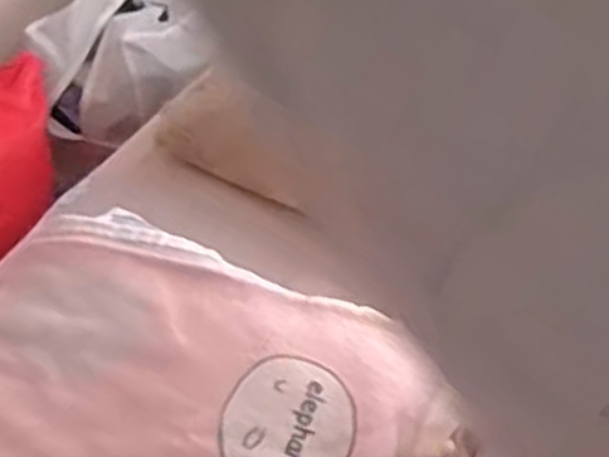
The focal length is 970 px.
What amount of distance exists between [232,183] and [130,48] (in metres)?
0.652

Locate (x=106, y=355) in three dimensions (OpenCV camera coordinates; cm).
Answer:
(-21.6, 13.9, 105.7)

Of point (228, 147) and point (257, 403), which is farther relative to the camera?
point (228, 147)

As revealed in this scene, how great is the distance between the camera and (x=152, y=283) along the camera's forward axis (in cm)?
112.2

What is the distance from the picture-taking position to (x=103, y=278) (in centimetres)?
112.5

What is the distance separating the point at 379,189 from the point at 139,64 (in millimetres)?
805

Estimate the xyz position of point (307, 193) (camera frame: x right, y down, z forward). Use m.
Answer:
(0.004, -0.050, 1.410)

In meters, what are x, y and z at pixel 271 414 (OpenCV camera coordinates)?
(-0.035, 0.193, 1.000)

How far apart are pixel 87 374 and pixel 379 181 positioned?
1.638ft

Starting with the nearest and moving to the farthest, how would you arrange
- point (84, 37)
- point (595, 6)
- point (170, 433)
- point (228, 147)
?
point (170, 433)
point (595, 6)
point (228, 147)
point (84, 37)

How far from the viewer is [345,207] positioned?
1.406 m

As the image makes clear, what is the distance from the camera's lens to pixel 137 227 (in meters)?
1.233

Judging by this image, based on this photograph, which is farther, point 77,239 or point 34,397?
point 77,239

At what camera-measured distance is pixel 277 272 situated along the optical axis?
4.803 feet

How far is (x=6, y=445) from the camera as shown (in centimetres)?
97.3

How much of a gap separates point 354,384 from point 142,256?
30.8 cm

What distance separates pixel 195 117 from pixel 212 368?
46.5 centimetres

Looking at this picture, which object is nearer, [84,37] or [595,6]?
[595,6]

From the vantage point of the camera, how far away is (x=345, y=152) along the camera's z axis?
52.66 inches

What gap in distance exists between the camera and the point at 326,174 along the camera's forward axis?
138.3cm

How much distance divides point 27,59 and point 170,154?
1.848 feet

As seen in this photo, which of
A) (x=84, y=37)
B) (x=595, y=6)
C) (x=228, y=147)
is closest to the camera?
(x=595, y=6)

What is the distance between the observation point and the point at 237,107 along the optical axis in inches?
53.02
